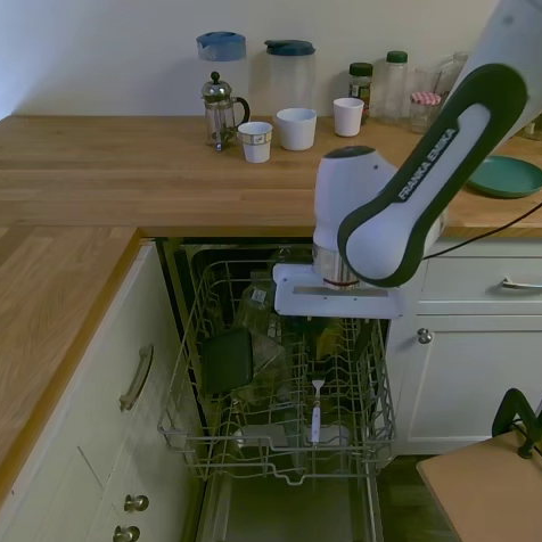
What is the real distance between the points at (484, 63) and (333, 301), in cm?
36.9
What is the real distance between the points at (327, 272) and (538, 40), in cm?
35.3
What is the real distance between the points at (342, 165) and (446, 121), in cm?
15.8
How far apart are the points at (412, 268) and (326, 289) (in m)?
0.202
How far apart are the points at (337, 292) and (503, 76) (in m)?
0.358
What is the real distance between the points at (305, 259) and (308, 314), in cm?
9.3
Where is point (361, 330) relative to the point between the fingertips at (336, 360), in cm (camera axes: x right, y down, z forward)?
3.6, -5.5, -4.5
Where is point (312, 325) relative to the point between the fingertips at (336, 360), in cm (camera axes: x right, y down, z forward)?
-4.1, -6.4, -4.3
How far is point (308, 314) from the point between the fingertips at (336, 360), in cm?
10.7
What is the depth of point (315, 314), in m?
0.686
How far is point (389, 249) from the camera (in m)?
0.476
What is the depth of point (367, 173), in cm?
56.1
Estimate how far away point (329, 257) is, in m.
0.614
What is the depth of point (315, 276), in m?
0.654
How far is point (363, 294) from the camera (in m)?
0.665
